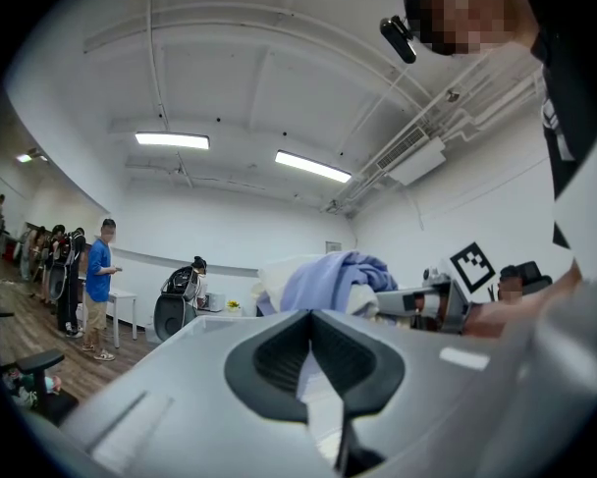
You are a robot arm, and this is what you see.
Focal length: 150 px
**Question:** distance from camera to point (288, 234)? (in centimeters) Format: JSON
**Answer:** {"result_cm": 309}

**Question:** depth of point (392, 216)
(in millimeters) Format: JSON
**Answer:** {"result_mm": 2608}

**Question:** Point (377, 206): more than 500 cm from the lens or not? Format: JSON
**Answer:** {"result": false}

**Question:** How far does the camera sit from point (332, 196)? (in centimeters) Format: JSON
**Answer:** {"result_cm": 291}

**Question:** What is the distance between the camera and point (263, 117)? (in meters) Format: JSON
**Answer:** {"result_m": 1.76}

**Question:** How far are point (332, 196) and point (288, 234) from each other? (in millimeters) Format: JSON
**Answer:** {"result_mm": 1199}

